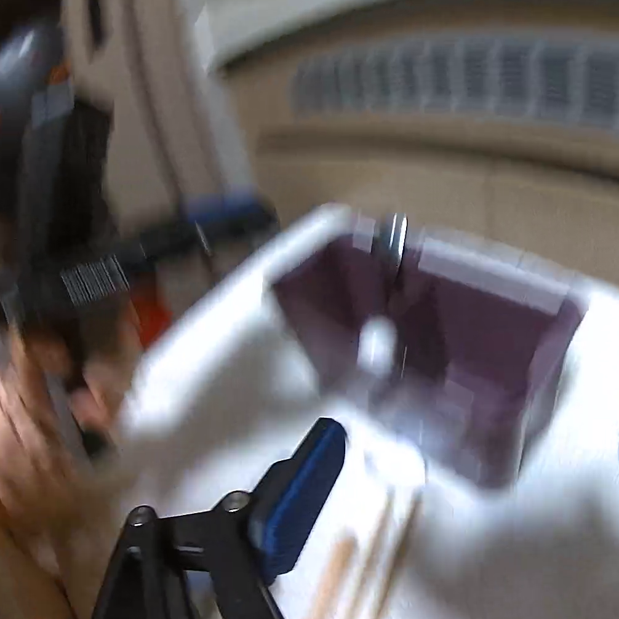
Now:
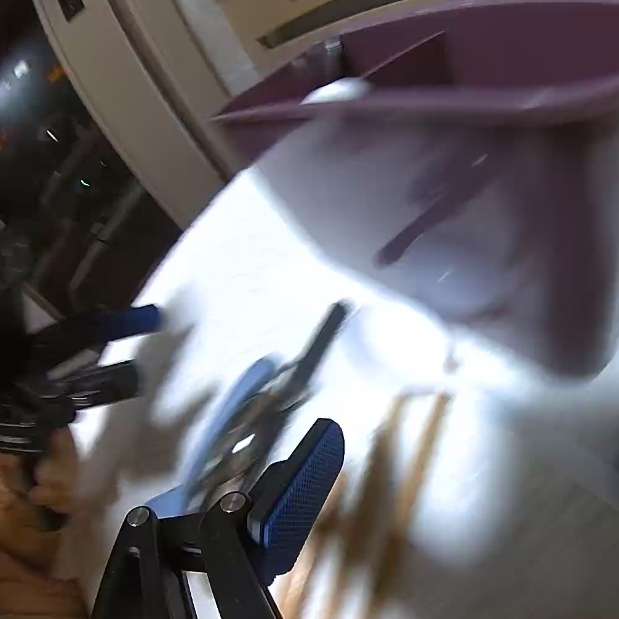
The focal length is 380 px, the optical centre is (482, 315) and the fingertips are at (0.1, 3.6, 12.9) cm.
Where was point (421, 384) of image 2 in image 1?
[401, 486]
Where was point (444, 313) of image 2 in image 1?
[420, 445]
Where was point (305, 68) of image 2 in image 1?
[334, 257]
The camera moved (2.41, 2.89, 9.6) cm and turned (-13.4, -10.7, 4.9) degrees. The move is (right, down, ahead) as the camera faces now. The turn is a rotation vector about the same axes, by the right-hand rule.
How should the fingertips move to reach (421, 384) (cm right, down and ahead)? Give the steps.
Match in image 1: (401, 486)
Lens distortion: too large to triangulate
Depth ≈ 13.7 cm
Right of the camera = (x − centre x) × depth ÷ focal length = (421 − 482) × 13.7 ÷ 380 = -2.2 cm
Down from the camera = (y − centre y) × depth ÷ focal length = (384 − 315) × 13.7 ÷ 380 = 2.5 cm
Offset = (right, down, depth) − fingertips = (-2.2, 2.5, 13.7) − (0.1, 3.6, 12.9) = (-2.3, -1.1, 0.8) cm
Would closing now pinch that exact spot? maybe
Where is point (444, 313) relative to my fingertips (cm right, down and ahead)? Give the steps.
Match in image 1: (420, 445)
Lens distortion: small
With the camera's turn undone = (420, 445) rotated by (13.4, 10.7, -4.9) degrees = (500, 352)
Parallax in x = 500 − 444 = 56 px
Pixels from centre = 500 − 482 = 18 px
Depth = (focal length × move right − pixels from centre × move ahead) ÷ parallax = (380 × 2.41 − 18 × 9.6) ÷ 56 = (915.8 − 172.8) ÷ 56 = 743 ÷ 56 = 13.3 cm
Right of the camera = (x − centre x) × depth ÷ focal length = (444 − 482) × 13.3 ÷ 380 = -1.3 cm
Down from the camera = (y − centre y) × depth ÷ focal length = (313 − 315) × 13.3 ÷ 380 = -0.1 cm
Offset = (right, down, depth) − fingertips = (-1.3, -0.1, 13.3) − (0.1, 3.6, 12.9) = (-1.4, -3.7, 0.4) cm
Would closing now pinch that exact spot? no
